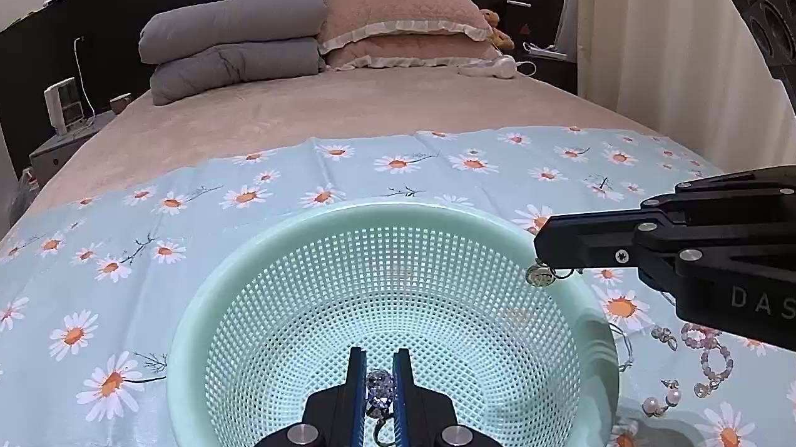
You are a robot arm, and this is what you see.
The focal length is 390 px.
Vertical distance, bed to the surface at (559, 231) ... 123 mm
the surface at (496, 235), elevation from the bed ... 76 mm
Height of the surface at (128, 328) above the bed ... 0 mm
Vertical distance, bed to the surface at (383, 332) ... 0 mm
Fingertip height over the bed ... 89 mm
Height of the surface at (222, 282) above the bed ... 72 mm
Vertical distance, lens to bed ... 195 mm
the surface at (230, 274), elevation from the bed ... 72 mm
